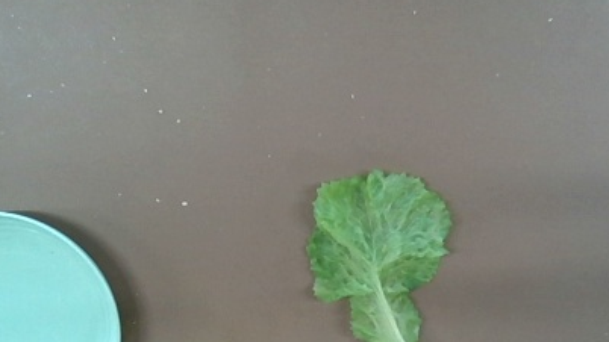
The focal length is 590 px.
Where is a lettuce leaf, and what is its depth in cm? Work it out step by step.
Pixel: (381, 233)
Endpoints: (361, 340), (389, 174)
Size in the image = √((389 - 361)² + (340 - 174)²) = 168 px
Actual size ≈ 13.8 cm
Depth = focal length · actual size / size in the image = 590 · 13.8 / 168 = 48.5 cm
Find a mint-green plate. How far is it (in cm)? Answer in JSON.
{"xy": [3, 312], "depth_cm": 51.3}
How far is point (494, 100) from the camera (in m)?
0.454
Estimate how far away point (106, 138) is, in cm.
47.7
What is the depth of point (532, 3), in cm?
43.7
